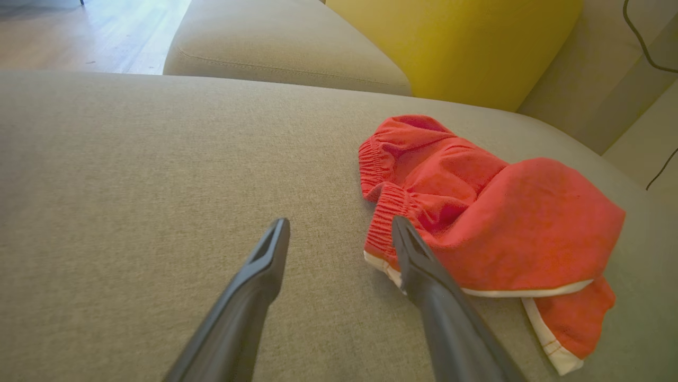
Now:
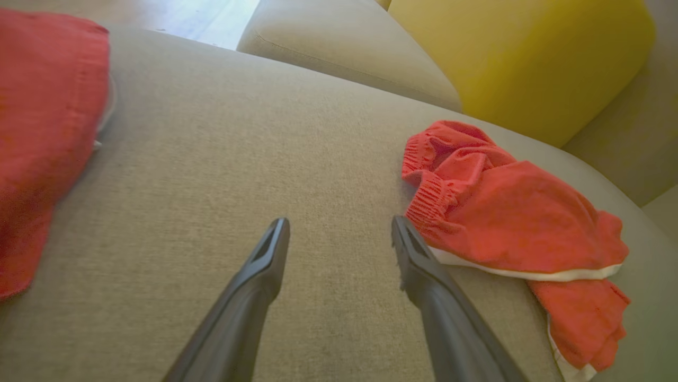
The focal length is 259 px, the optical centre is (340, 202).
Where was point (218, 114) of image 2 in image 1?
[114, 156]
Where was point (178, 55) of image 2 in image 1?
[71, 95]
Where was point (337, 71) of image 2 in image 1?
[274, 74]
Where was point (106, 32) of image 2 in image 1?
out of view
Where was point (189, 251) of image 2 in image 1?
[74, 341]
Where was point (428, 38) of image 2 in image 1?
[368, 24]
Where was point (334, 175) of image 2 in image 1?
[259, 200]
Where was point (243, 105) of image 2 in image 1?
[147, 139]
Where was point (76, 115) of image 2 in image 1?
out of view
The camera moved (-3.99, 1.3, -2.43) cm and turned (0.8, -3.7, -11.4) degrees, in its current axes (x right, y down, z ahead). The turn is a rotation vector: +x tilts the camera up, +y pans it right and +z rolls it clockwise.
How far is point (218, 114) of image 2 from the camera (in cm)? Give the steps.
In image 1: (114, 156)
Lens distortion: too large to triangulate
Estimated depth ≈ 21.8 cm
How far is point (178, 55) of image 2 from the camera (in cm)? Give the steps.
In image 1: (71, 95)
Lens distortion: too large to triangulate
Estimated depth ≈ 27.0 cm
